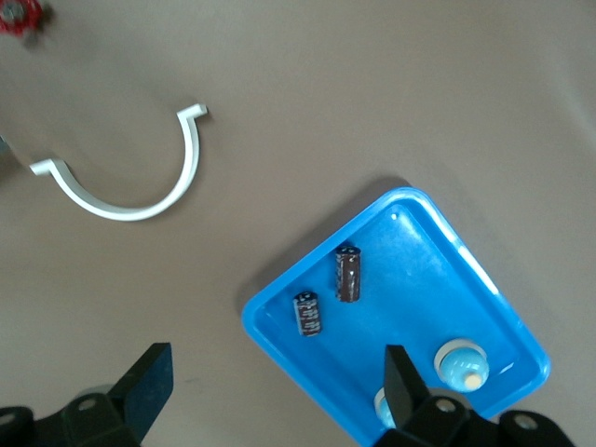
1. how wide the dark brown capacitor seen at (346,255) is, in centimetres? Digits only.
2.7
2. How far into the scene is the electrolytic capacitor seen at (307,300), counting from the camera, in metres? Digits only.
0.426
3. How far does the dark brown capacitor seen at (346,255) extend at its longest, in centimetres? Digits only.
6.5
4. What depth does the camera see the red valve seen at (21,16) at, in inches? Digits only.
13.7
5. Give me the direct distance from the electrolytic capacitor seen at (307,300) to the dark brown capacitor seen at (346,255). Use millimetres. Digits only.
72
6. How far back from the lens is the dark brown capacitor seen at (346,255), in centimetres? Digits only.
40.8
